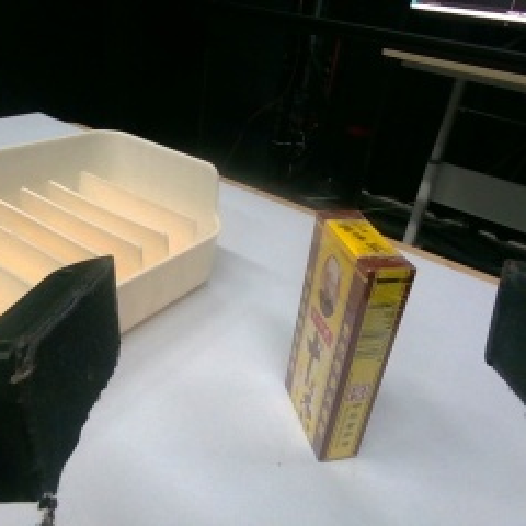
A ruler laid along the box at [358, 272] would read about 0.128 m.
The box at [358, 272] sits 0.204 m from the camera.
